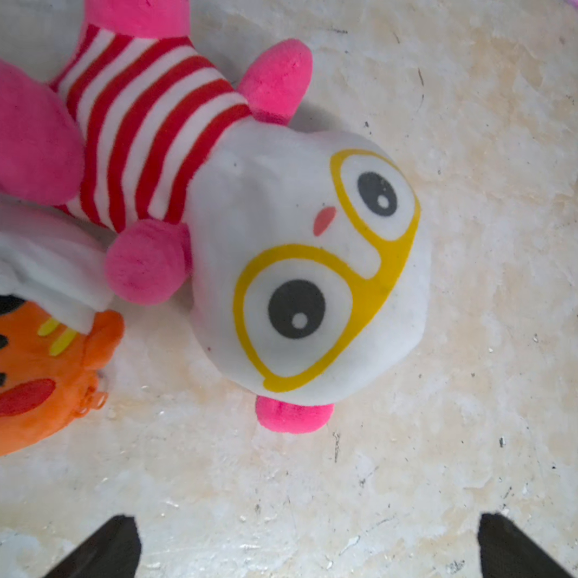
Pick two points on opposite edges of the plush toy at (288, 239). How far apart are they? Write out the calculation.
Real span ~ 17.5 cm
Edges: (75, 52), (412, 348)
Span in pixels = sqrt((412 - 75)**2 + (348 - 52)**2) = 449 px
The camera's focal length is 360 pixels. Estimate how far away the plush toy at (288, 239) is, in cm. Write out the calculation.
Distance from the camera = focal length * real span / span in pixels = 360 * 17.5 / 449 = 14.0 cm
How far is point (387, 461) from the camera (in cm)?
23.0
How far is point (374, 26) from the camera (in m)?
0.249
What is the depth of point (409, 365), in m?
0.240
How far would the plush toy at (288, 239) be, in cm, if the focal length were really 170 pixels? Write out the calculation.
Distance from the camera = focal length * real span / span in pixels = 170 * 17.5 / 449 = 6.6 cm
